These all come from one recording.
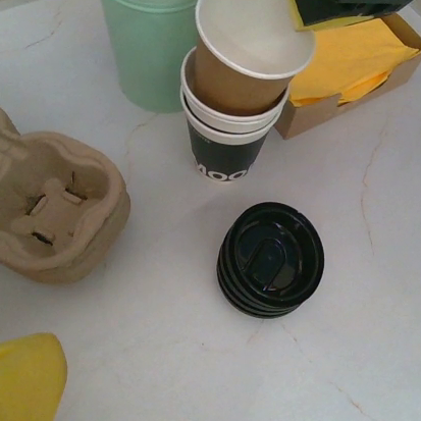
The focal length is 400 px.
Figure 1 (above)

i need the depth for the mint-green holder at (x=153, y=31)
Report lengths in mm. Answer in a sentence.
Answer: Seen from the camera, the mint-green holder at (x=153, y=31) lies at a depth of 353 millimetres.
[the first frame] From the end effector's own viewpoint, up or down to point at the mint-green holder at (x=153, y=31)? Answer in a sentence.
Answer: Seen from the hand camera, aiming at the mint-green holder at (x=153, y=31) calls for a shift up.
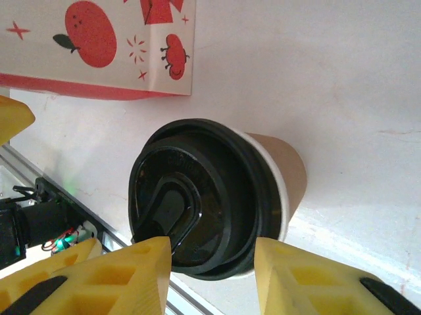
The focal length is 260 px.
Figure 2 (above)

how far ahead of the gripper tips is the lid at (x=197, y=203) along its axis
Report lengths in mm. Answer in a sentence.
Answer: Ignoring sideways offset, the lid at (x=197, y=203) is ahead of the fingertips along the gripper's axis by 29 millimetres.
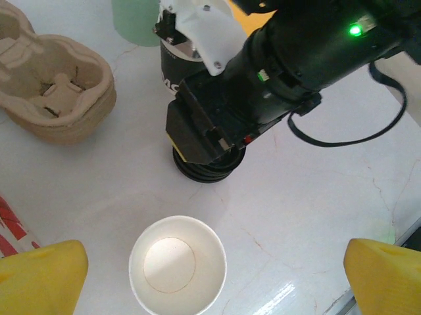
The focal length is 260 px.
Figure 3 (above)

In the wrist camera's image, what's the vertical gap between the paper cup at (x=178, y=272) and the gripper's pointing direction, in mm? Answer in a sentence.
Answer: Seen from the wrist camera, the paper cup at (x=178, y=272) sits off the gripper axis vertically, at 186 millimetres down.
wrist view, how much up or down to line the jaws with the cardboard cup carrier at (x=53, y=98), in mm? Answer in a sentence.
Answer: In the eye-in-hand camera, the up/down gap between the gripper's aim and the cardboard cup carrier at (x=53, y=98) is 3 millimetres up.
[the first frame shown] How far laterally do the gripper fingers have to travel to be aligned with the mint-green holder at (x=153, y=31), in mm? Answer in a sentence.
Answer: For the fingers to line up with the mint-green holder at (x=153, y=31), the hand should shift 96 millimetres left.
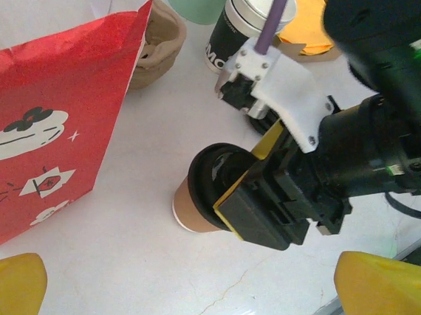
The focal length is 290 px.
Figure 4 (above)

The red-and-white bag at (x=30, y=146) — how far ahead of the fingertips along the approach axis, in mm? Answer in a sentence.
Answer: Along the gripper's pointing direction, the red-and-white bag at (x=30, y=146) lies ahead of the fingertips by 61 millimetres.
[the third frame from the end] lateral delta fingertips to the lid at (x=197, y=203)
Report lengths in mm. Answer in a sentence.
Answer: Compared with the fingertips, the lid at (x=197, y=203) sits off to the side by 7 millimetres left.
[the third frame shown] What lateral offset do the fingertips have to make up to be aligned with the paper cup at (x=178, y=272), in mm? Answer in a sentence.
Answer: In the left-right direction, the paper cup at (x=178, y=272) is displaced from the claw by 42 millimetres left.
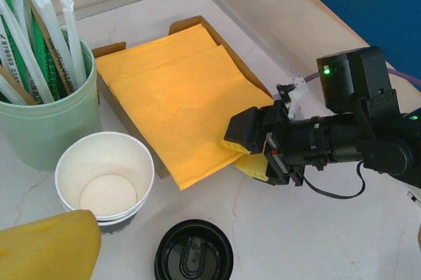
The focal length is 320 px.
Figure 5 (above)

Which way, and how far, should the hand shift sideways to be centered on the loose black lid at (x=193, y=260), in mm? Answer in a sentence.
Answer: Measured left/right from the fingertips, the loose black lid at (x=193, y=260) sits 74 millimetres left.
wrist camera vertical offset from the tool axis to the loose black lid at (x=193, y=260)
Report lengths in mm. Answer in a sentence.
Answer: For the arm to point straight at the loose black lid at (x=193, y=260), its up/down shift in the gripper's own frame is 258 millimetres down.
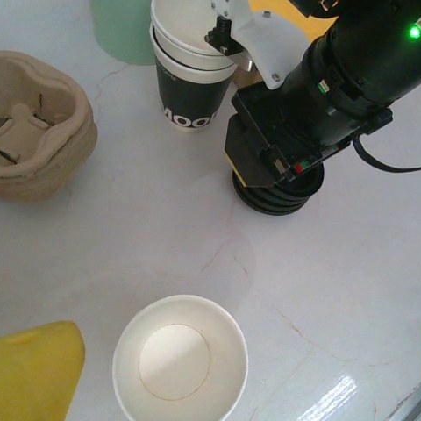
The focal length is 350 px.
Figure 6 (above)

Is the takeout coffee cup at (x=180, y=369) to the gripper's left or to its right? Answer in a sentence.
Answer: Compared with the jaws, the takeout coffee cup at (x=180, y=369) is off to the left.
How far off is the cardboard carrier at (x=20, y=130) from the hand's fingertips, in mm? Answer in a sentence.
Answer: The distance separating the cardboard carrier at (x=20, y=130) from the fingertips is 306 millimetres.
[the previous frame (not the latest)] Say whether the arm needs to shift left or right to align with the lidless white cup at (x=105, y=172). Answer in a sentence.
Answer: To center on the lidless white cup at (x=105, y=172), the arm must translate left.
